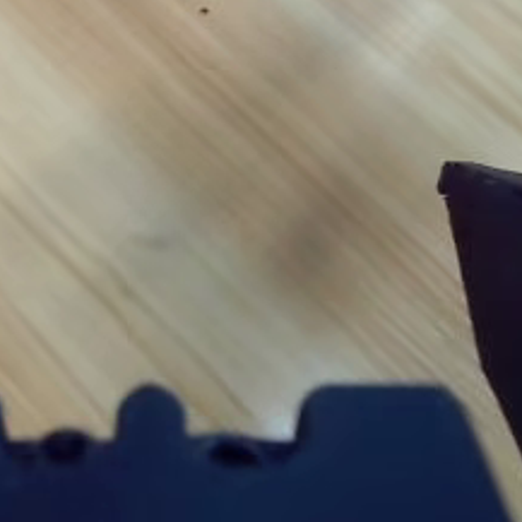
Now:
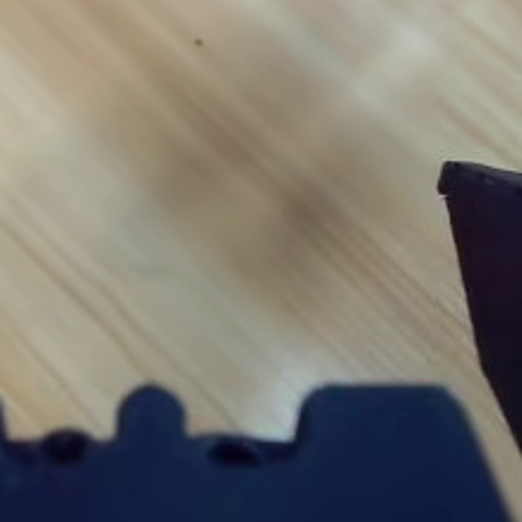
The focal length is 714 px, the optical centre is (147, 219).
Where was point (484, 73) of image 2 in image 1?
[500, 41]
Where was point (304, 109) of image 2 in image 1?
[314, 78]
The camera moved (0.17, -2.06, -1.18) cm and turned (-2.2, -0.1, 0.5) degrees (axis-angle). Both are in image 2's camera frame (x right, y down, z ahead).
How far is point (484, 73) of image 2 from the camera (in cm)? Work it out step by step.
Same point in image 1: (500, 41)
Lens distortion: small
With the camera's turn undone = (500, 41) rotated by (2.2, 0.1, -0.5) degrees = (504, 8)
Shift in y = 8 - 73 = -65 px
Pixels from centre = 8 - 219 = -211 px
Depth = (focal length * move down - pixels from centre * move ahead) / shift = (714 * (-2.06) - (-211) * (-1.18)) / (-65) = (-1470.84 - 248.98) / (-65) = -1719.82 / (-65) = 26.5 cm
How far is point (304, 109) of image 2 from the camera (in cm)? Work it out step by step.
Same point in image 1: (314, 78)
Lens distortion: small
With the camera's turn undone = (314, 78) rotated by (2.2, 0.1, -0.5) degrees = (315, 48)
Shift in y = 48 - 109 = -61 px
Pixels from centre = 48 - 219 = -171 px
Depth = (focal length * move down - pixels from centre * move ahead) / shift = (714 * (-2.06) - (-171) * (-1.18)) / (-61) = (-1470.84 - 201.78) / (-61) = -1672.62 / (-61) = 27.4 cm
